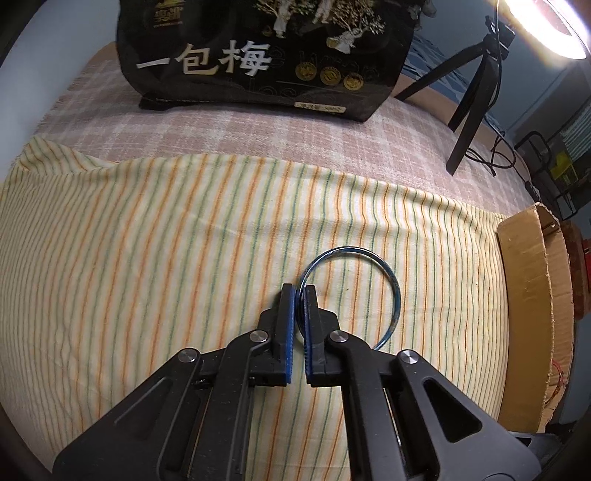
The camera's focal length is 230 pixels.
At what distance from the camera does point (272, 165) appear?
Somewhere near 151 millimeters.
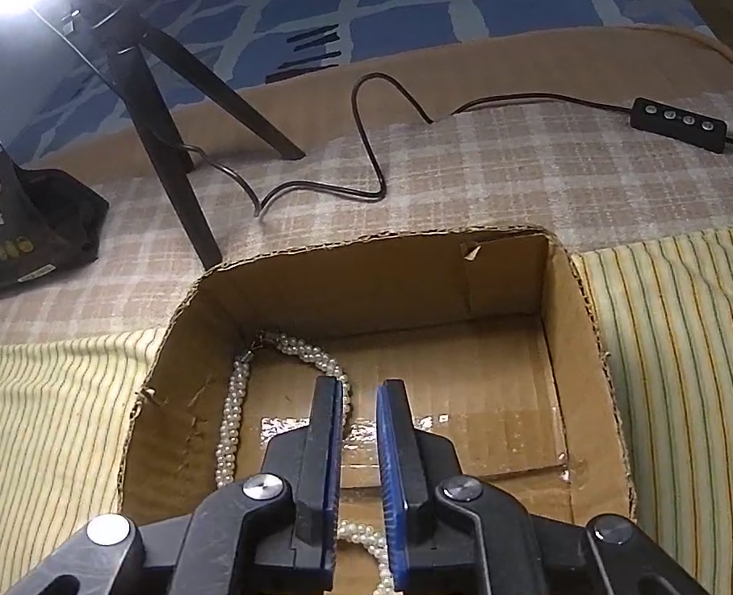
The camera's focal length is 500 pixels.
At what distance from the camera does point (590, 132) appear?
Somewhere near 297 millimeters.
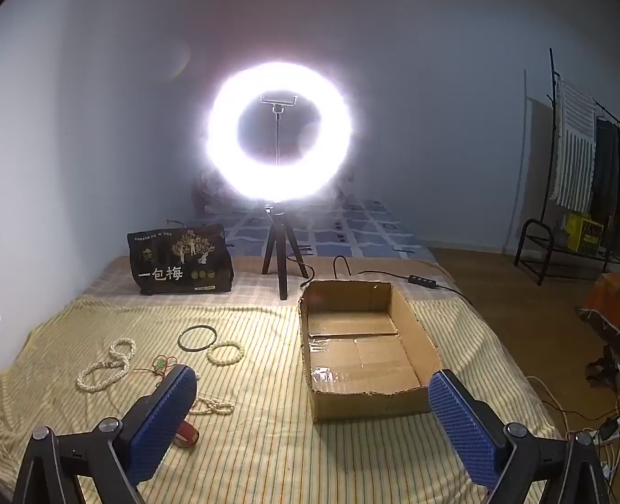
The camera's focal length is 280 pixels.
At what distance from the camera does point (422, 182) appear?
Somewhere near 1792 millimeters.
